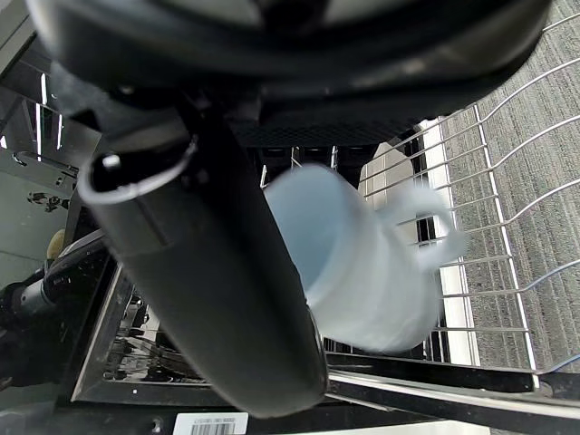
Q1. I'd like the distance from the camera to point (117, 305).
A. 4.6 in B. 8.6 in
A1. B

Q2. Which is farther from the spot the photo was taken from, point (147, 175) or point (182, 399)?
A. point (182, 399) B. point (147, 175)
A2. A

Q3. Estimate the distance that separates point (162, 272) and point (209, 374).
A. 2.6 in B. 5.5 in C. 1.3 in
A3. C

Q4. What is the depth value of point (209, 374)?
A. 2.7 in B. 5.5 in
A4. A

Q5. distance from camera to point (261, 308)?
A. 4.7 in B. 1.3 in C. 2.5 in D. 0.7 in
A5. C

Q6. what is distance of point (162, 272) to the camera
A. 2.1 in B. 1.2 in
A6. A

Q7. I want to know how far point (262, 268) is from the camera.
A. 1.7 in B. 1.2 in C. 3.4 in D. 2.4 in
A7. D

